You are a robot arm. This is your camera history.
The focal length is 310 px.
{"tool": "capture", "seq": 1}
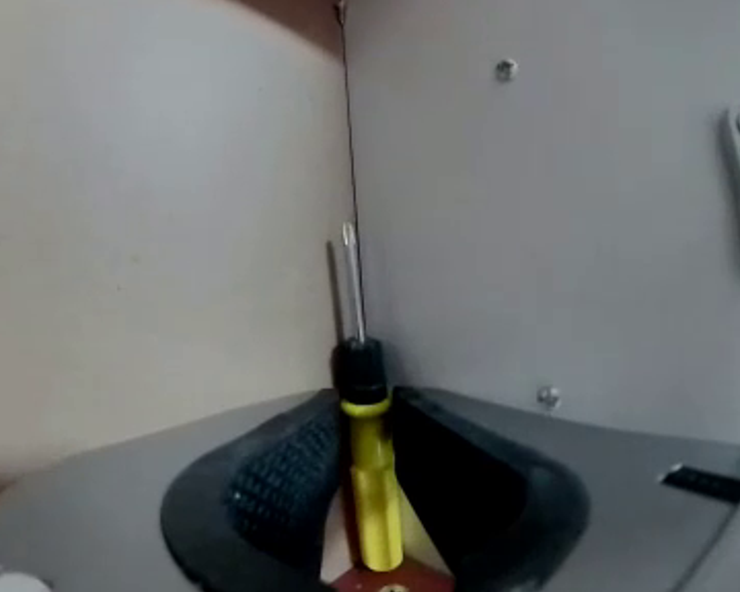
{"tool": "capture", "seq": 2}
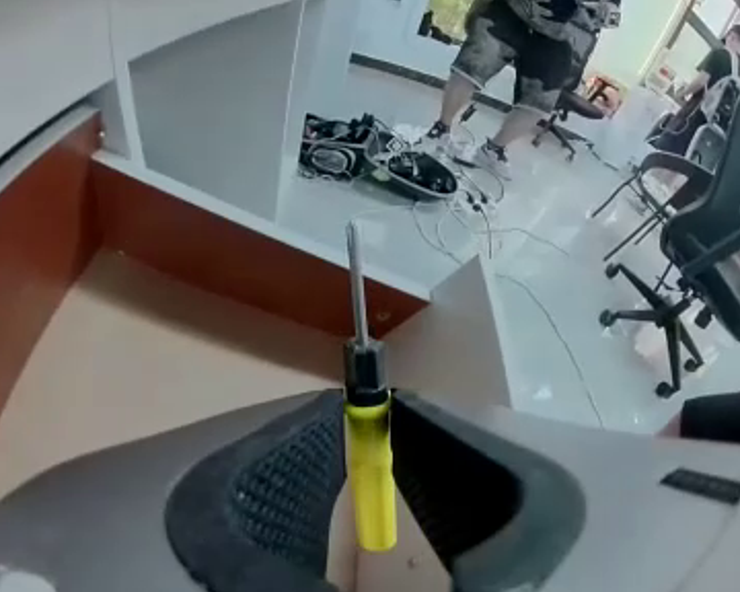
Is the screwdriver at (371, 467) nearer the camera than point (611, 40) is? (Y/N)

Y

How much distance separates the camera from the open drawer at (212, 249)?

The open drawer at (212, 249) sits about 8.4 in away.

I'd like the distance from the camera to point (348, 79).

It's 76.6 in away.

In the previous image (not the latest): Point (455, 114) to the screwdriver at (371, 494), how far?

Looks like 5.5 in.

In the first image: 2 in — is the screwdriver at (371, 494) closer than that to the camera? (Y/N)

N

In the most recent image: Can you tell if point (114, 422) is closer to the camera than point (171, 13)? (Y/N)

N

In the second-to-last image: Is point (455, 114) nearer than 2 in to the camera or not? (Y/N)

N

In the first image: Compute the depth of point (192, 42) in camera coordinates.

Somewhere near 2.6 in.

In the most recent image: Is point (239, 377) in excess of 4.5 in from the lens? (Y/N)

Y

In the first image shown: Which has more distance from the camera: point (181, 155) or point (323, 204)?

I think point (323, 204).

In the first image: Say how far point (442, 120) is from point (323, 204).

Just about 2.0 in.

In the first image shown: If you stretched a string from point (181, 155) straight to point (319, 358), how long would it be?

Best guess: 3.3 in.

